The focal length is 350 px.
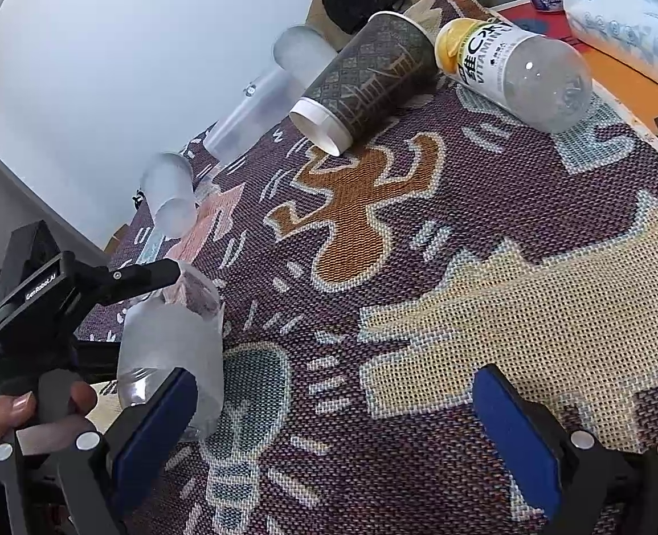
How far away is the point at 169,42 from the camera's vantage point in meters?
1.427

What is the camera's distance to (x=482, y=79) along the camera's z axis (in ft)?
0.636

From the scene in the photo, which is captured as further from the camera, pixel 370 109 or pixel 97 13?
pixel 97 13

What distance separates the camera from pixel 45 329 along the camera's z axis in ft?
0.552

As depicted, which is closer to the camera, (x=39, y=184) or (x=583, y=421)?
(x=583, y=421)

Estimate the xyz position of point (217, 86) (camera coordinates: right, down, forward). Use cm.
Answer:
(-61.1, -98.6, 165.7)

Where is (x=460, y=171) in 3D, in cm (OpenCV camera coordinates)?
(8.6, -6.3, 21.2)

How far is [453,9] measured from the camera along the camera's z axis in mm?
360

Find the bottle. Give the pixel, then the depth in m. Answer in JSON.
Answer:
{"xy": [510, 65], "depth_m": 0.163}

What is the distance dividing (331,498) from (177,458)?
0.426ft

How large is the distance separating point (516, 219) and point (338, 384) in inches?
5.04

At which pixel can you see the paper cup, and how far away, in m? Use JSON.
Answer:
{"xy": [368, 77], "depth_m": 0.263}

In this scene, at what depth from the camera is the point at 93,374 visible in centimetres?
22.7

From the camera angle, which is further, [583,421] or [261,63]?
[261,63]

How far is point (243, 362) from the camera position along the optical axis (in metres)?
0.220

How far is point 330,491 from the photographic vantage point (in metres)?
0.137

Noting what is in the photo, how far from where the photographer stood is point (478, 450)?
0.378 ft

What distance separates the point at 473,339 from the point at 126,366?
0.185m

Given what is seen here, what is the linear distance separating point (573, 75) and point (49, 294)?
1.099 feet
